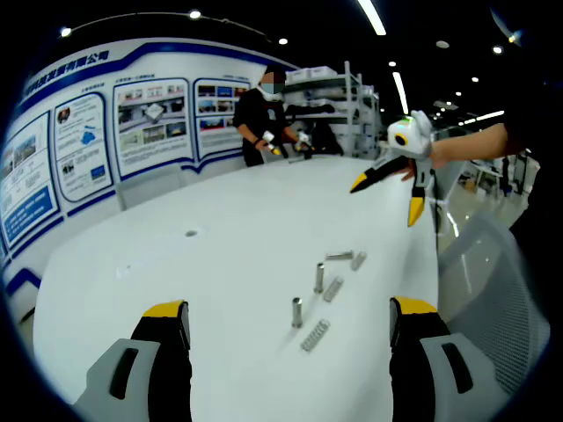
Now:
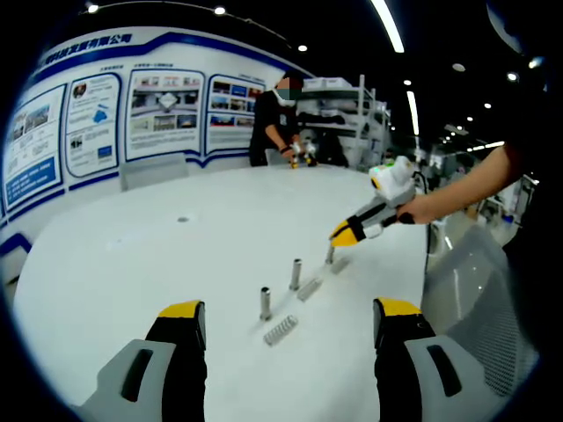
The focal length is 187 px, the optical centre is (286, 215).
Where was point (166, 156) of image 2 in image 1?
[160, 168]
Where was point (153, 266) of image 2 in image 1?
[170, 289]
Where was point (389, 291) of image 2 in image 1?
[405, 283]
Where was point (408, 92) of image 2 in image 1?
[394, 73]
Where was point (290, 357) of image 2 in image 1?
[327, 360]
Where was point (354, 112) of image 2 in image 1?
[342, 99]
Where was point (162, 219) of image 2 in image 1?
[168, 235]
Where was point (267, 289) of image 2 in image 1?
[299, 300]
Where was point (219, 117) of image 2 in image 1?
[208, 120]
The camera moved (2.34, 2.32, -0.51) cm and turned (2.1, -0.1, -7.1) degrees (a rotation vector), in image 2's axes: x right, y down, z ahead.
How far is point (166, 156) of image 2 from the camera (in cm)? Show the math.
Match in image 1: (160, 168)
Lens distortion: too large to triangulate
Depth by eye ≈ 87.9 cm
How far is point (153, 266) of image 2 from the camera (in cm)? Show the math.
Match in image 1: (170, 289)
Lens distortion: too large to triangulate
Depth by eye ≈ 29.2 cm
